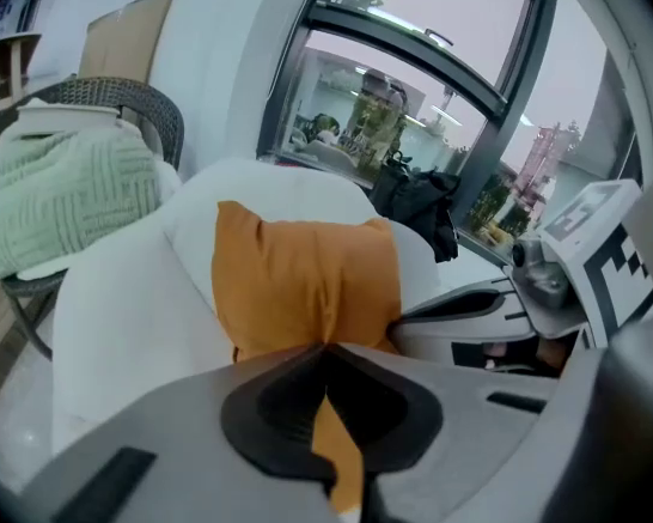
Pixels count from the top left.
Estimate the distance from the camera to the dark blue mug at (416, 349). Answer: I can't spot any dark blue mug.
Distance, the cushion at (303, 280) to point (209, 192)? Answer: 227 millimeters.
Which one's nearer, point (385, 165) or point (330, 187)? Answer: Point (330, 187).
